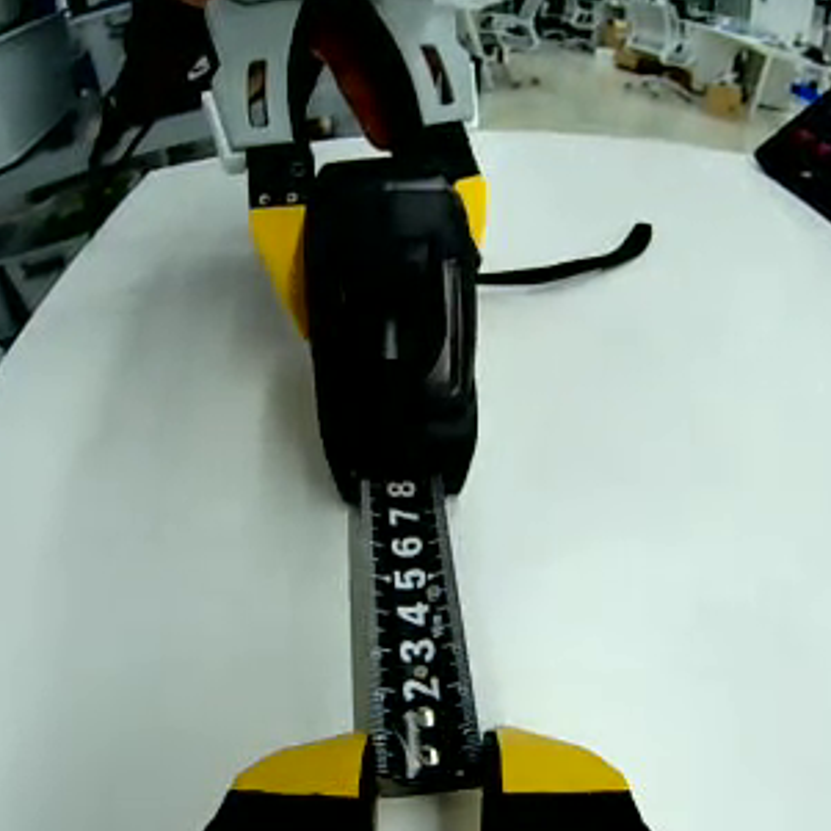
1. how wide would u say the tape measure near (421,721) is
Around 0.022 meters across.
